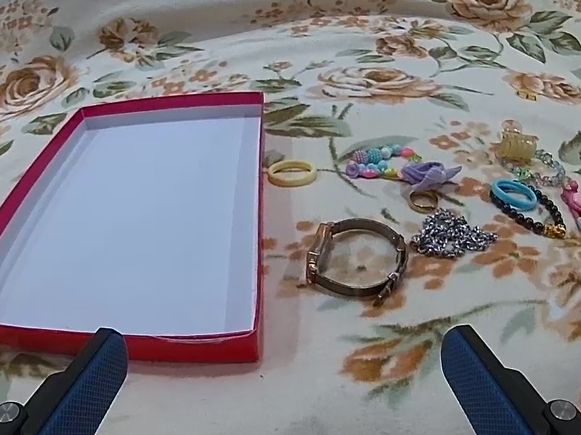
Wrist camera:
- width of the rose-gold watch in scene: 6.1 cm
- the rose-gold watch depth (from camera): 25.2 cm
- the red-rimmed white box or the flowered bed cover near (420,5) nearer camera: the red-rimmed white box
